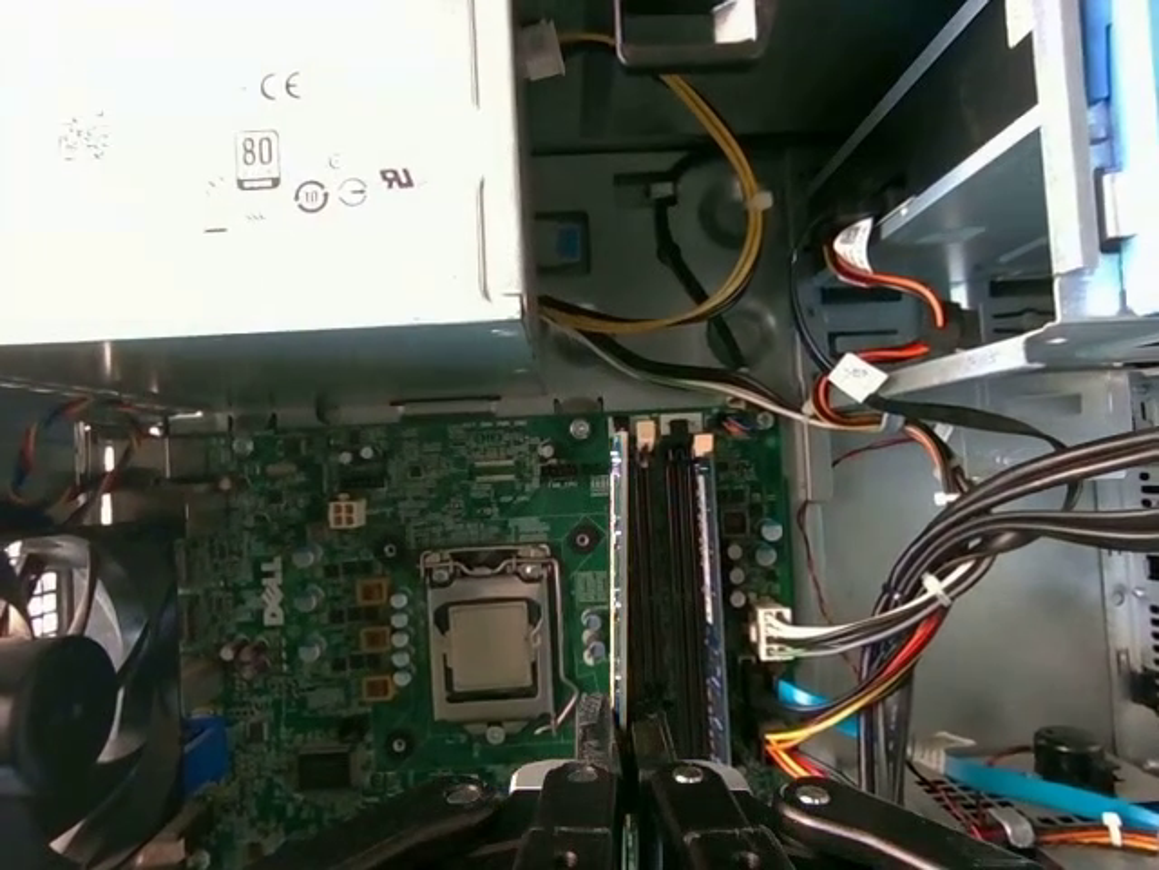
**Question:** Excluding the object nearer the right edge of the view, which one remains, the CPU socket or the cooling fan?
**Answer:** the cooling fan

**Question:** If the image were rotated 90 degrees clockwise, would the cooling fan be below or above the CPU socket?
**Answer:** above

**Question:** Advising a photographer using on-camera flash on two matching objects: which risks being underexposed, the CPU socket or the cooling fan?
**Answer:** the CPU socket

